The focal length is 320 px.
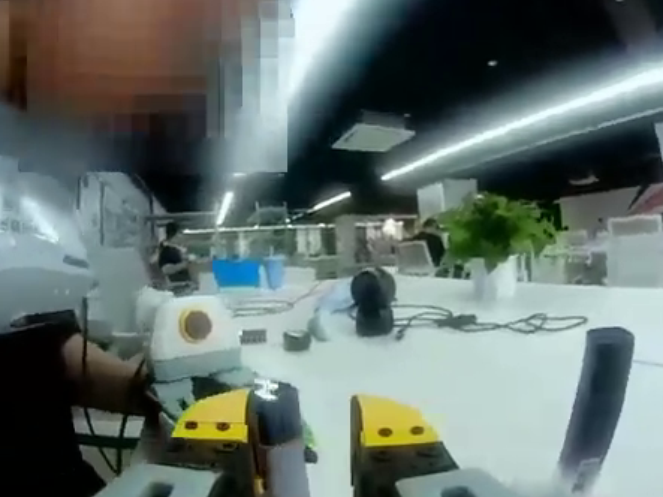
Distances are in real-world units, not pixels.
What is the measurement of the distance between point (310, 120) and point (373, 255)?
2508 millimetres

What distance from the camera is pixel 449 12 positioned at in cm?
191.4

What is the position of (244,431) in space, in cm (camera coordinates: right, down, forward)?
(-2.3, 4.9, 7.3)

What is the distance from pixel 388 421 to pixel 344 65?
10.590ft

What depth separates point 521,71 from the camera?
249.7 cm

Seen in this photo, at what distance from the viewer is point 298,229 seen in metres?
5.716

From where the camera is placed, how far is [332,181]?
5669 millimetres

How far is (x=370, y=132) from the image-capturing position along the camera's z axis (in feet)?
12.584

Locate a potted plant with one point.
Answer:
(493,234)

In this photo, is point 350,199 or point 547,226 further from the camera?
point 350,199

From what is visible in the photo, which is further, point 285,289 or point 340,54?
point 340,54

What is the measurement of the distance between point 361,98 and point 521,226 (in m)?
3.075

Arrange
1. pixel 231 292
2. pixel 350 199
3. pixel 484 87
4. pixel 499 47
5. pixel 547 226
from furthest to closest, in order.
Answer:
pixel 350 199 → pixel 484 87 → pixel 499 47 → pixel 231 292 → pixel 547 226

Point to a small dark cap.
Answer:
(279, 419)

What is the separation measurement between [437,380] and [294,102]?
11.769 feet

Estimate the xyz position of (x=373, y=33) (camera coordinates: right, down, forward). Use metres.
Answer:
(0.383, -1.842, 2.269)

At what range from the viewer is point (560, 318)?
1.834ft

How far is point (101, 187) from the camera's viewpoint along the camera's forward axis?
2.782 m

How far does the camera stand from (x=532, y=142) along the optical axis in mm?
3711
